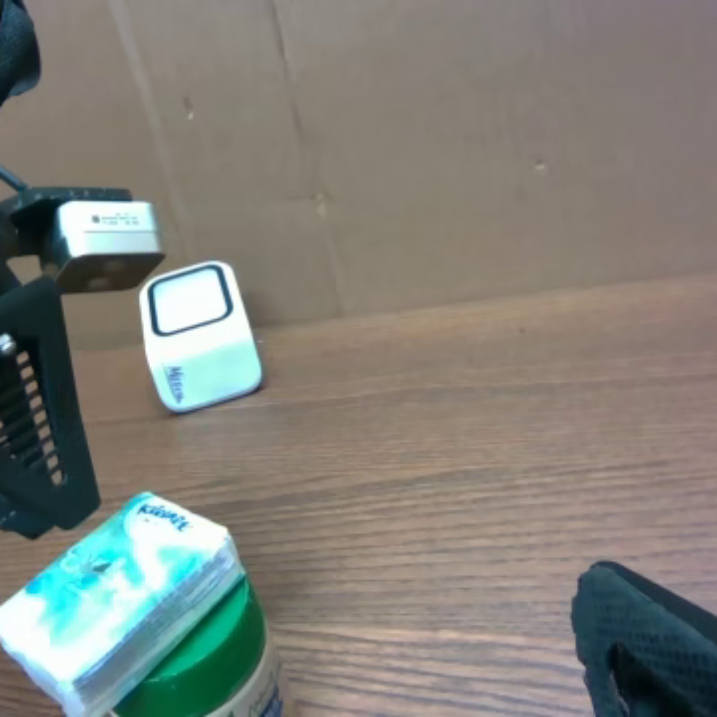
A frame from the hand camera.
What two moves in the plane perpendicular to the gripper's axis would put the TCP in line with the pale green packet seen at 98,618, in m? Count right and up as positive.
-0.055, -0.093
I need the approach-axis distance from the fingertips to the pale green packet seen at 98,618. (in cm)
8.3
